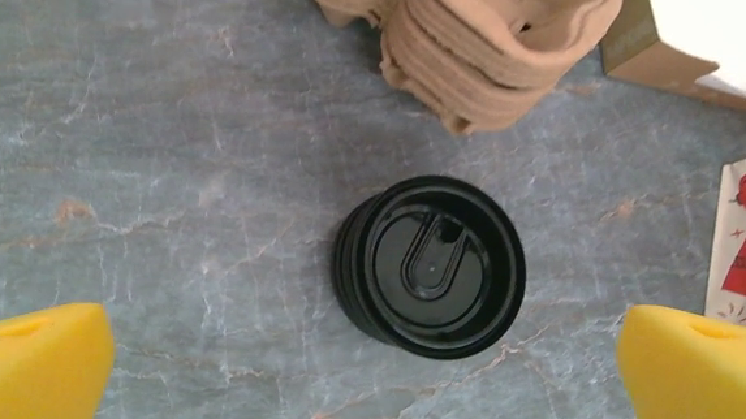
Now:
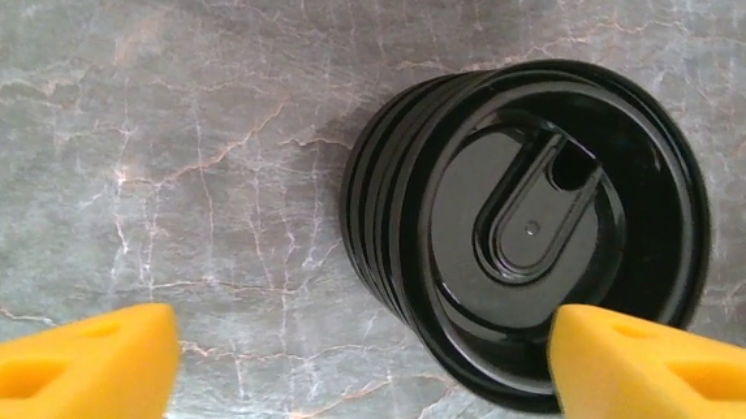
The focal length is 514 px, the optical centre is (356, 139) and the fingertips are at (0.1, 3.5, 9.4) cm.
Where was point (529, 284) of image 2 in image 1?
[437, 299]
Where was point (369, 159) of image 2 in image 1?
[341, 244]
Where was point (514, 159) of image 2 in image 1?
[418, 230]
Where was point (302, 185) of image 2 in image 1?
[309, 266]
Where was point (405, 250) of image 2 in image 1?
[363, 284]
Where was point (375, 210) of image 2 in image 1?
[346, 271]
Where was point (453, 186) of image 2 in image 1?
[385, 250]
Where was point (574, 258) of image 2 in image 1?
[464, 281]
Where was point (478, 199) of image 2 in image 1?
[400, 255]
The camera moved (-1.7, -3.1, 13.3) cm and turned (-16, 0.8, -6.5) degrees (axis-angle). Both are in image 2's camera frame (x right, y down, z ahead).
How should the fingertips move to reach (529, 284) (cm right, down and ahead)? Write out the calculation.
Same point in image 1: (437, 299)
Lens distortion: small
With the camera's turn undone = (437, 299) rotated by (16, -0.8, 6.5) degrees = (416, 158)
Shift in y = 158 − 284 = -126 px
Pixels from centre = 158 − 139 = 19 px
Depth = (focal length × move down − pixels from centre × move ahead) ÷ shift = (514 × (-3.1) − 19 × 13.3) ÷ (-126) = (-1593.4 − 252.7) ÷ (-126) = -1846.1 ÷ (-126) = 14.7 cm
Right of the camera = (x − centre x) × depth ÷ focal length = (529 − 356) × 14.7 ÷ 514 = 4.9 cm
Down from the camera = (y − centre y) × depth ÷ focal length = (284 − 139) × 14.7 ÷ 514 = 4.1 cm
From the fingertips = (right, down, depth) − fingertips = (4.9, 4.1, 14.7) − (0.1, 3.5, 9.4) = (4.8, 0.6, 5.3) cm
If I closed now, would that point be between the fingertips? no
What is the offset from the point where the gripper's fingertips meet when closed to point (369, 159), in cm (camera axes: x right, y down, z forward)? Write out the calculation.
Same point in image 1: (341, 244)
Lens distortion: small
With the camera's turn undone = (341, 244) rotated by (16, -0.8, 6.5) degrees = (331, 97)
Shift in y = 97 − 159 = -62 px
Pixels from centre = 97 − 139 = -42 px
Depth = (focal length × move down − pixels from centre × move ahead) ÷ shift = (514 × (-3.1) − (-42) × 13.3) ÷ (-62) = (-1593.4 − (-558.6)) ÷ (-62) = -1034.8 ÷ (-62) = 16.7 cm
Right of the camera = (x − centre x) × depth ÷ focal length = (369 − 356) × 16.7 ÷ 514 = 0.4 cm
Down from the camera = (y − centre y) × depth ÷ focal length = (159 − 139) × 16.7 ÷ 514 = 0.6 cm
From the fingertips = (right, down, depth) − fingertips = (0.4, 0.6, 16.7) − (0.1, 3.5, 9.4) = (0.3, -2.9, 7.3) cm
If I closed now, would that point be between the fingertips? no
